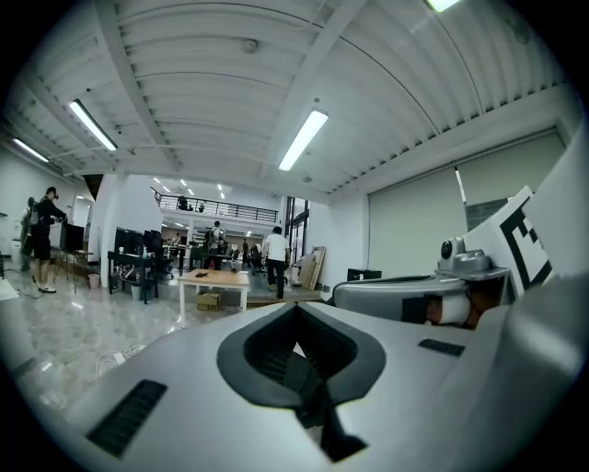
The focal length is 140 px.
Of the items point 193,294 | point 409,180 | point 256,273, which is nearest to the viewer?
point 409,180

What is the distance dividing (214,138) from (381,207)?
337.2 cm

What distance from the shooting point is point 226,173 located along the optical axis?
2797mm

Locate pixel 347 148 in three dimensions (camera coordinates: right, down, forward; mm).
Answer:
(877, -1434, 2007)

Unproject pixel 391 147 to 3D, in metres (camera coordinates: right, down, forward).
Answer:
(1.582, -1.426, 1.774)

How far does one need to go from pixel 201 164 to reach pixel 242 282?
8.644 ft

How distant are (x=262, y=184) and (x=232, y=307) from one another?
111.33 inches

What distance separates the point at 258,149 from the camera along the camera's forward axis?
216.2 cm

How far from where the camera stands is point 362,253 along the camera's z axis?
275.7 centimetres

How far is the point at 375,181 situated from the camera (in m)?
2.386

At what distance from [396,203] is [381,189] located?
0.478m

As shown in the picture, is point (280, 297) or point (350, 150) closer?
point (350, 150)

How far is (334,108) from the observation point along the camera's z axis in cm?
130.3

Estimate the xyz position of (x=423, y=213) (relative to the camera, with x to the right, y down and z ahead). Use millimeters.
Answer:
(2159, -367, 1814)

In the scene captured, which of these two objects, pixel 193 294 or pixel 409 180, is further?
pixel 193 294

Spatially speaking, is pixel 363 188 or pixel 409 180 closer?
pixel 409 180

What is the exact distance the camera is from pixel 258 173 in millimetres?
2958

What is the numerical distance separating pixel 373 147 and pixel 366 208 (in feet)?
4.461

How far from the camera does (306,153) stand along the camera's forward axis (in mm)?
2233

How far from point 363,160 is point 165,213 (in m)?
7.728

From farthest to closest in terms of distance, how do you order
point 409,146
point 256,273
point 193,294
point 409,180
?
point 256,273
point 193,294
point 409,180
point 409,146

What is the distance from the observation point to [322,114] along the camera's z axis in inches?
43.96

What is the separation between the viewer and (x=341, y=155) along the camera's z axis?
7.176 feet
